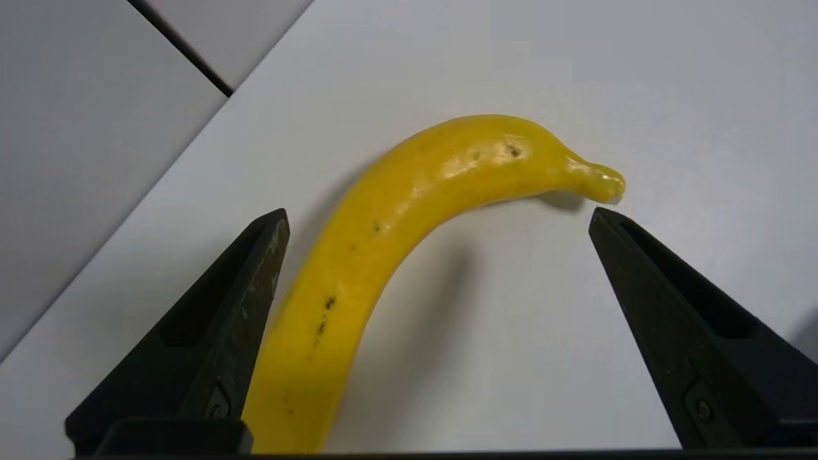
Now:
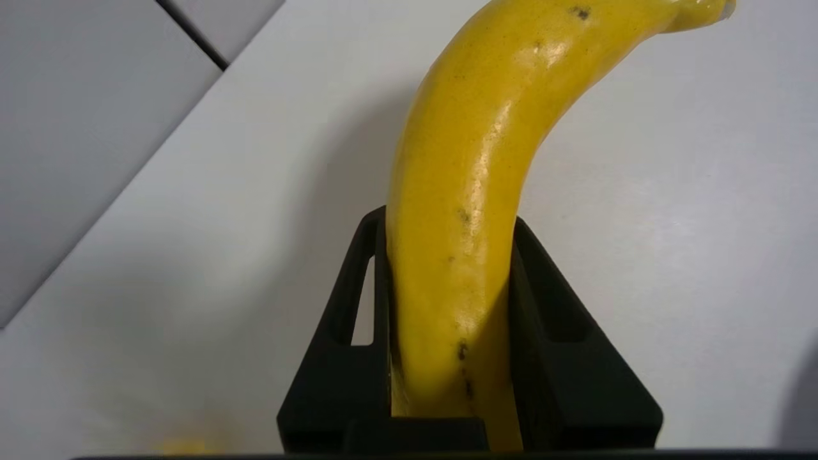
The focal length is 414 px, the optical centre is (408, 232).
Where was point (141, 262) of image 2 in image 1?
[156, 268]
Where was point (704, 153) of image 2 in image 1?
[675, 167]
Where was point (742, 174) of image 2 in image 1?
[711, 187]
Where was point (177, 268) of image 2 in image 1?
[189, 273]
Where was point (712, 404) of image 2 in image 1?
hidden
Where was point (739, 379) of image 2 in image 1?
hidden
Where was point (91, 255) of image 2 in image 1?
[110, 261]
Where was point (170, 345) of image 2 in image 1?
hidden
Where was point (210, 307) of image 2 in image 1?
hidden
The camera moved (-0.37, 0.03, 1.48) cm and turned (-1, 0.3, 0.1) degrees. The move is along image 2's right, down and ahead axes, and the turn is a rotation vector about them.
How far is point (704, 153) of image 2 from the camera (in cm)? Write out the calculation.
Same point in image 1: (675, 167)
Lens distortion: small
Corrected for the turn = (675, 167) rotated by (1, -0.3, -0.1) degrees = (673, 159)
Disparity in x = 673 - 704 = -31 px
Pixels from centre = 673 - 408 = 265 px
Depth = (focal length * move right - pixels from centre * move ahead) / disparity = (414 * (-0.37) - 265 * 1.48) / (-31) = (-153.18 - 392.2) / (-31) = -545.38 / (-31) = 17.6 cm
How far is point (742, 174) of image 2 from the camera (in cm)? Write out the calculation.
Same point in image 1: (711, 187)
Lens distortion: small
Corrected for the turn = (711, 187) rotated by (1, -0.3, -0.1) degrees = (708, 179)
Disparity in x = 708 - 742 = -34 px
Pixels from centre = 708 - 408 = 300 px
Depth = (focal length * move right - pixels from centre * move ahead) / disparity = (414 * (-0.37) - 300 * 1.48) / (-34) = (-153.18 - 444) / (-34) = -597.18 / (-34) = 17.6 cm
